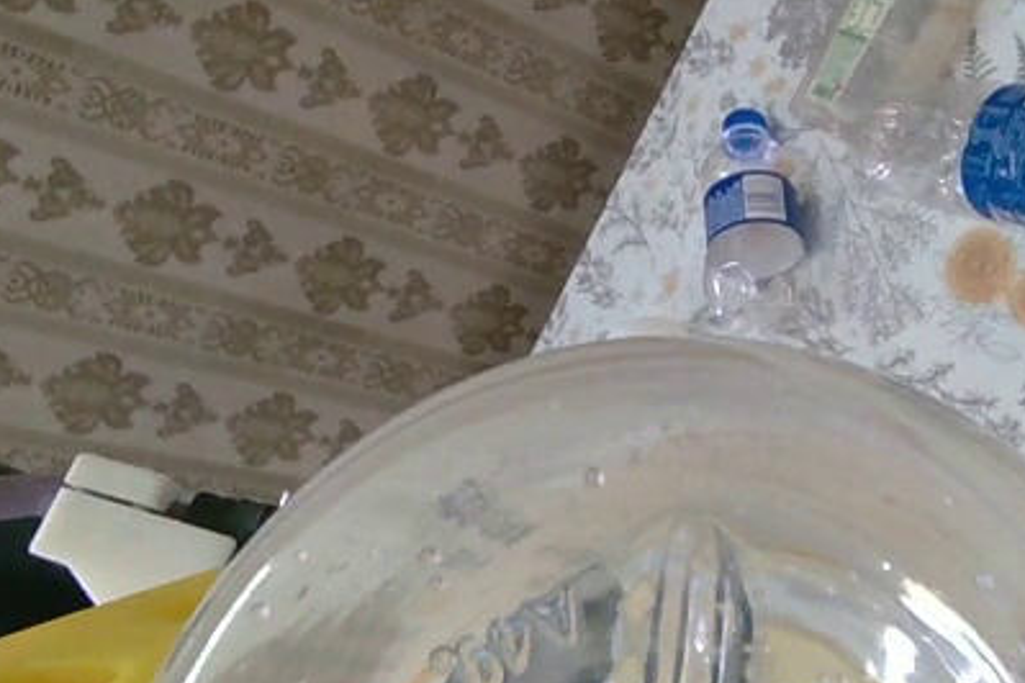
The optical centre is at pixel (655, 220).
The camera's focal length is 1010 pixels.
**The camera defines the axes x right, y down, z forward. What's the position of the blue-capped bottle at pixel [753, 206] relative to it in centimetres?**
(5.8, -0.8, 59.2)

